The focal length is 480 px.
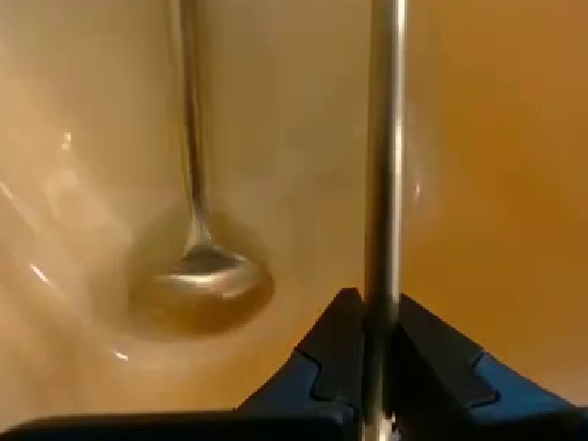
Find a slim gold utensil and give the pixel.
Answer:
[383,137]

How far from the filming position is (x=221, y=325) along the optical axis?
15.3 centimetres

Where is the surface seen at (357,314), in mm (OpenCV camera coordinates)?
(12, 17, 89)

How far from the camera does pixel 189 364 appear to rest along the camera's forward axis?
14.8cm

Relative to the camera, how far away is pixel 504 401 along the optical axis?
0.058 meters

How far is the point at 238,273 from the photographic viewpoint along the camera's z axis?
6.02 inches

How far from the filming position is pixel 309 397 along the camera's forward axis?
0.198 feet

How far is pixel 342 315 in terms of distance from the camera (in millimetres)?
88

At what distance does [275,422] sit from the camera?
34 mm

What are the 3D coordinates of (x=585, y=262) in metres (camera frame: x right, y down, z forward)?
(0.084, 0.012, 0.130)

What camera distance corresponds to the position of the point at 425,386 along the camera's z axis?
2.76 inches

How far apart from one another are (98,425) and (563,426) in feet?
0.118
